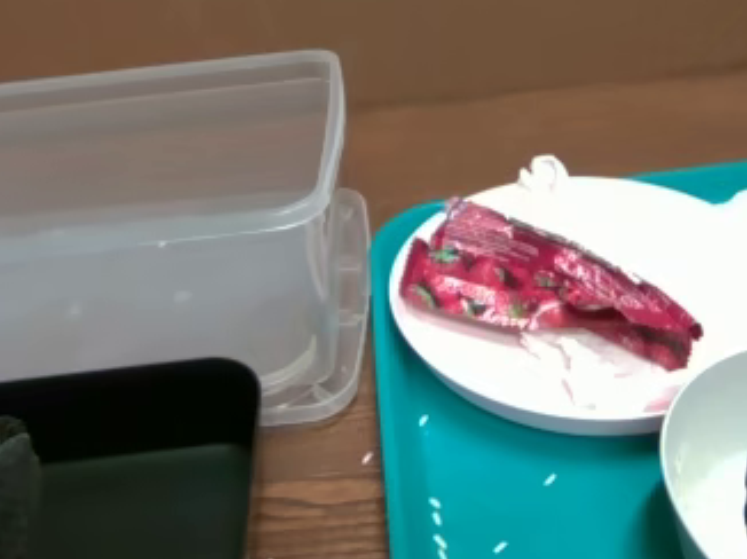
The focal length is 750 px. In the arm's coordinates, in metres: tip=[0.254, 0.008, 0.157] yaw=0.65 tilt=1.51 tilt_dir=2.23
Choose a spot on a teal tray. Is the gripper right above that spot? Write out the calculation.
Teal tray: at (585, 525)
Spot straight below the gripper: below the image
Error right in the image ≈ 0.054 m
Error up in the image ≈ 0.106 m
Image right, in the arm's axes = (cos(yaw), sin(yaw)) = (cos(0.65), sin(0.65)) = (0.796, 0.605)
Image up, in the arm's axes = (-sin(yaw), cos(yaw)) = (-0.605, 0.796)
Move = error right × image right + error up × image up = 0.054 × (0.796, 0.605) + 0.106 × (-0.605, 0.796) = (-0.021, 0.117) m
Target = tip + move = (0.254, 0.008) + (-0.021, 0.117) = (0.233, 0.125) m
Length of the move = √((-0.021)² + 0.117²) = 0.119 m
Lined up (within 0.02 m)? 0.119 ≥ 0.02, so no
